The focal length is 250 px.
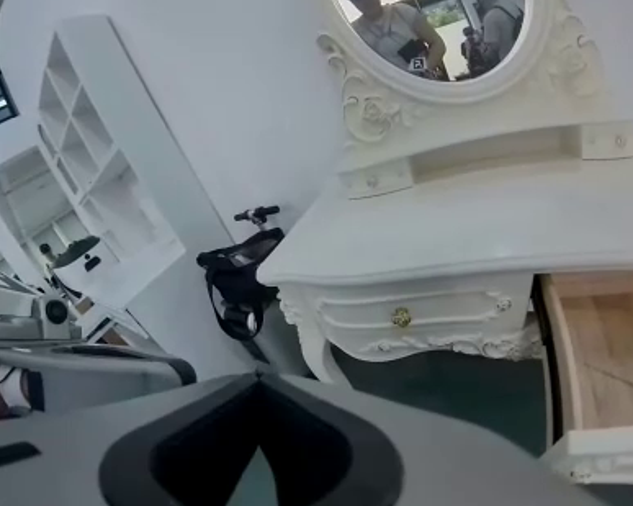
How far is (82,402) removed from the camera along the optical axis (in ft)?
0.212

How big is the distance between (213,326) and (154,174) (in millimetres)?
721

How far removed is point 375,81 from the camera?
545mm

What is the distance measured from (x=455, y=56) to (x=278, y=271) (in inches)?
25.13

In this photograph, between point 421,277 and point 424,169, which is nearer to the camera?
point 421,277

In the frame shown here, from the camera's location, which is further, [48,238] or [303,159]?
[48,238]

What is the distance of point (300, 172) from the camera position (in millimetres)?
818

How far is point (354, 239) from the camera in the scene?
0.485m

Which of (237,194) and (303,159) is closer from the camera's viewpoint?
(303,159)

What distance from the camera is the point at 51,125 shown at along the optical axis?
833mm

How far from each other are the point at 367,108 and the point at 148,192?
0.841m

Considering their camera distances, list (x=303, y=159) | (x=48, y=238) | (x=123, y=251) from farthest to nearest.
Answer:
(x=48, y=238)
(x=123, y=251)
(x=303, y=159)

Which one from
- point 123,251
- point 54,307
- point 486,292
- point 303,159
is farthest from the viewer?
point 123,251

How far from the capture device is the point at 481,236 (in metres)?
0.355

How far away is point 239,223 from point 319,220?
0.569 metres

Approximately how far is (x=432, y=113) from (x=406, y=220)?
304 millimetres

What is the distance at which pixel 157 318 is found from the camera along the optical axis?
81.6cm

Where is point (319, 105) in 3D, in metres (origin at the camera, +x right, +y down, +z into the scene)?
(0.022, -0.424, 0.661)

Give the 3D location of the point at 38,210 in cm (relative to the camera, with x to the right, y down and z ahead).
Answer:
(-379.1, -63.3, 208.3)

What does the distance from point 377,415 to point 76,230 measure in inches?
170.39

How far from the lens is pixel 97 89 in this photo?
614 mm

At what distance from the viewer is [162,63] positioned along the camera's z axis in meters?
0.707

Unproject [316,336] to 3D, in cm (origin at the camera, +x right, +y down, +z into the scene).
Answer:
(0.4, 20.7, 59.9)
